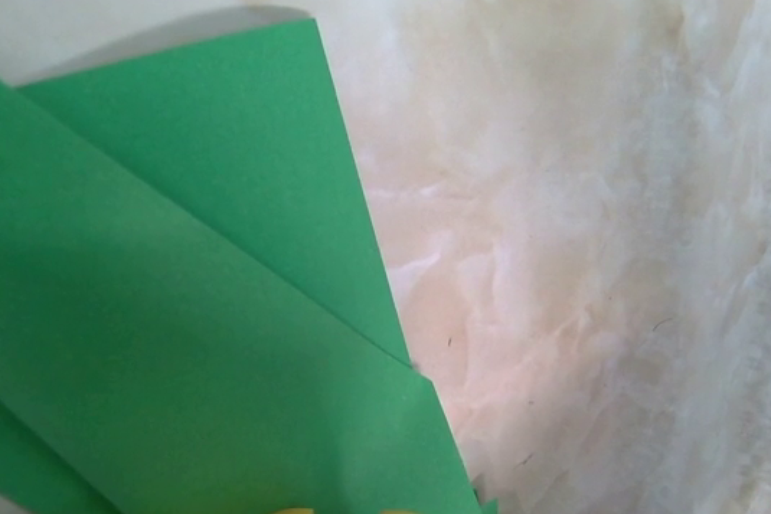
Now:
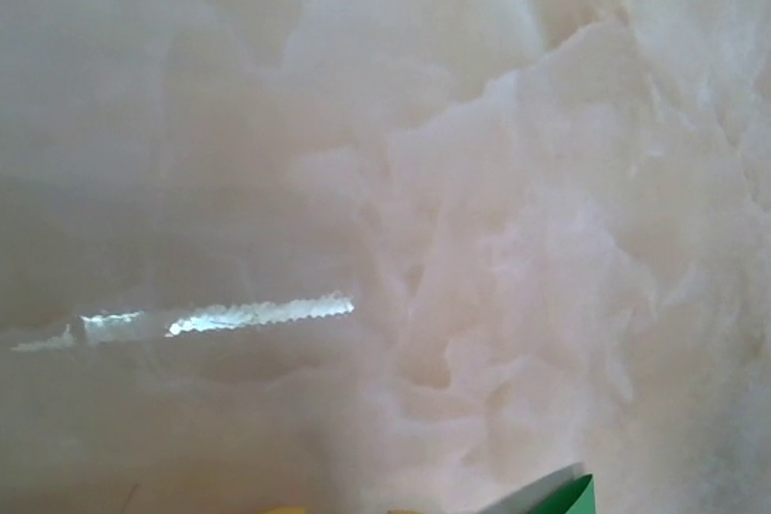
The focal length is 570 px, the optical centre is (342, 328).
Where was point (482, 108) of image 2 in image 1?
out of view
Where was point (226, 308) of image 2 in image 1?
out of view
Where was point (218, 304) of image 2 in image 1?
out of view
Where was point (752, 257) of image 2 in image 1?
out of view
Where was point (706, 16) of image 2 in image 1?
out of view
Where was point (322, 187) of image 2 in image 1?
out of view
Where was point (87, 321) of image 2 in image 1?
out of view
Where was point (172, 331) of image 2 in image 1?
out of view
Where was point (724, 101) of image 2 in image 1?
out of view
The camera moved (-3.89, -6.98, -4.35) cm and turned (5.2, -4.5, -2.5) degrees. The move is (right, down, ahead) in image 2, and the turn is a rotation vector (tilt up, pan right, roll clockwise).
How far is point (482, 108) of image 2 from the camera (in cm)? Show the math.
Match in image 1: out of view, so can't triangulate
Depth by eye ≈ 10.8 cm
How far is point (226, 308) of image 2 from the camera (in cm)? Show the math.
Match in image 1: out of view, so can't triangulate
Depth by eye ≈ 8.3 cm
